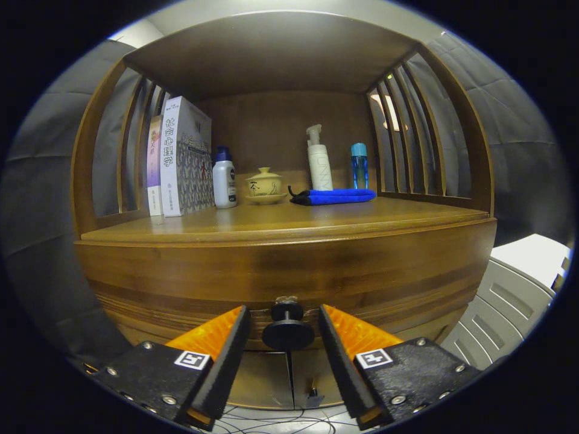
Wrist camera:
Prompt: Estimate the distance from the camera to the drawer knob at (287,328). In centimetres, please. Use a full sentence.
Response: By my estimate, the drawer knob at (287,328) is 11.0 cm from the camera.

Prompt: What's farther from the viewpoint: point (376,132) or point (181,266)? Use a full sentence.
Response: Of point (376,132) and point (181,266), the more distant from the viewpoint is point (376,132).

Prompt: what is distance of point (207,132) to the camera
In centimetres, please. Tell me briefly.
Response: The z-distance from the camera to point (207,132) is 38.7 cm.

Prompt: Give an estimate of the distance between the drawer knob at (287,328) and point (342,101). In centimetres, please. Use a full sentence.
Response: In the real scene, the drawer knob at (287,328) and point (342,101) are separated by 58.9 cm, point to point.

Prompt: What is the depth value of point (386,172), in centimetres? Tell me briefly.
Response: Point (386,172) has a depth from the camera of 45.6 cm.

